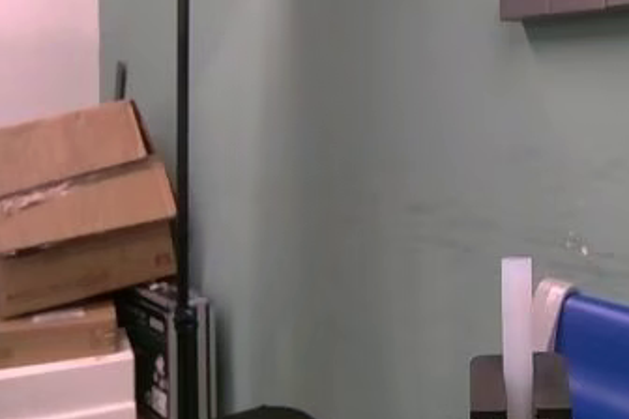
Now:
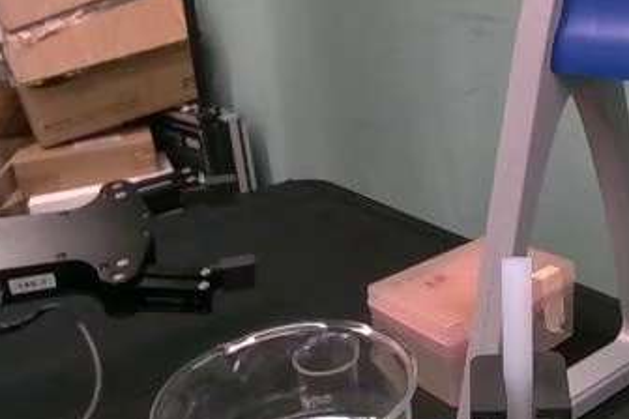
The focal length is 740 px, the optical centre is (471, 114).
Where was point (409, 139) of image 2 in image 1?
[379, 352]
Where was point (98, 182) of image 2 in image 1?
[52, 360]
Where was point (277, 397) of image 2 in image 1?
out of view
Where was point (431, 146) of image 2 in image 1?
[401, 363]
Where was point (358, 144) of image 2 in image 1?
[327, 349]
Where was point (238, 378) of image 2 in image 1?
out of view
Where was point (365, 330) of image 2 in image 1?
out of view
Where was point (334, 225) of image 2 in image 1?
out of view
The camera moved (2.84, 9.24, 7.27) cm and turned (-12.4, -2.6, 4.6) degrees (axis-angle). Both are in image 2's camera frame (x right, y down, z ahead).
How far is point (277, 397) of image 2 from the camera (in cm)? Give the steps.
In image 1: out of view, so can't triangulate
Estimated depth ≈ 30.9 cm
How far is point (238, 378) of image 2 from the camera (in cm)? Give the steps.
In image 1: out of view, so can't triangulate
Estimated depth ≈ 29.9 cm
